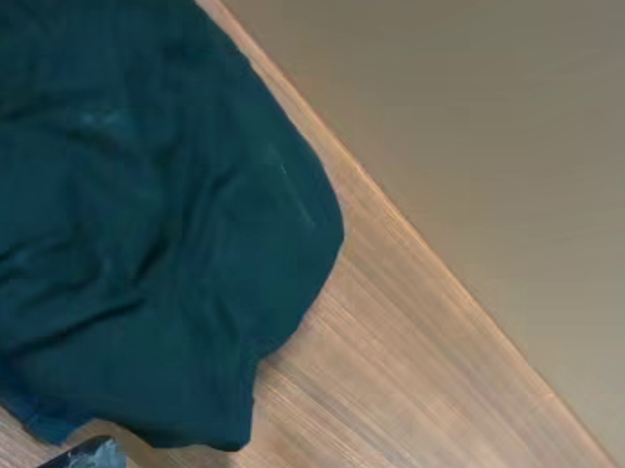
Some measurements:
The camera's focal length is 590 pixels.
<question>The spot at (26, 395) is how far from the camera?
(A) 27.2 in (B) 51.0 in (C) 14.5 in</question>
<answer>C</answer>
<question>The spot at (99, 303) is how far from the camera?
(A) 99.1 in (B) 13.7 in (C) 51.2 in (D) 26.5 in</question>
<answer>B</answer>
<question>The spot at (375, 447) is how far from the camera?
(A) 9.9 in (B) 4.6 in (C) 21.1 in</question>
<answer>C</answer>
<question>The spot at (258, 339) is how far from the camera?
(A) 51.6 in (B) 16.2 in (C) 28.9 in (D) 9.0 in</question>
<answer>B</answer>
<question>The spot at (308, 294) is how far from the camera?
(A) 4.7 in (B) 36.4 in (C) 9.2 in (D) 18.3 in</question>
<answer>D</answer>
